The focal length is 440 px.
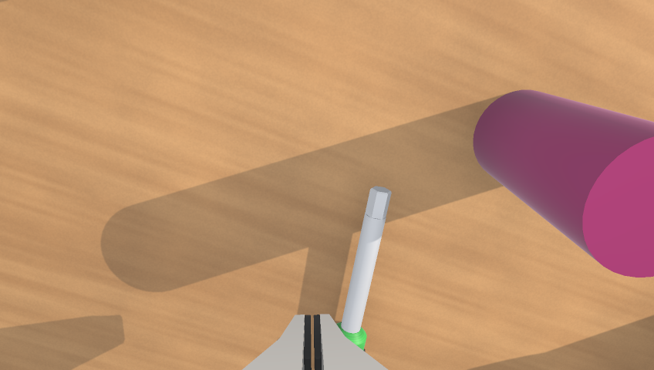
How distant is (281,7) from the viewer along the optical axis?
0.14 metres

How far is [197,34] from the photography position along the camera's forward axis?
14.7cm

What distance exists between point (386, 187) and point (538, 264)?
72mm

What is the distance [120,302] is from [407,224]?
0.392ft

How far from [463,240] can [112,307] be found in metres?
0.14

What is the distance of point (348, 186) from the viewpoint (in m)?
0.17

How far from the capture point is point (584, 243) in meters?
0.10

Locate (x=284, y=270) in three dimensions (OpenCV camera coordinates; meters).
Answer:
(-0.017, 0.034, 0.177)

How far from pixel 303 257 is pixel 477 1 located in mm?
111

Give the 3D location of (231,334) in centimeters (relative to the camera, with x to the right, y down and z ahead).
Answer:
(-4.0, 6.3, 18.6)

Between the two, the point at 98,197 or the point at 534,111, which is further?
the point at 98,197

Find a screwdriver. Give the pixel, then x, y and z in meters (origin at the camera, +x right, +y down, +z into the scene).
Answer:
(365, 265), at (0.014, 0.030, 0.164)

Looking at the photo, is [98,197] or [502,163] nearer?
[502,163]

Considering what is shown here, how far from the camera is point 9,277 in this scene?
17.4cm

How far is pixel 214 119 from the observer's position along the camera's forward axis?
0.16 metres

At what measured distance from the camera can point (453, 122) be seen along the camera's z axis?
6.28 inches

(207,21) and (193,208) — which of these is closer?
(207,21)

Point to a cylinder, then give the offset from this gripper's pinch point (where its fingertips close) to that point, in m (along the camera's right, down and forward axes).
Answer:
[577,172], offset (0.061, -0.048, -0.037)

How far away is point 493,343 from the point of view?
0.19 m
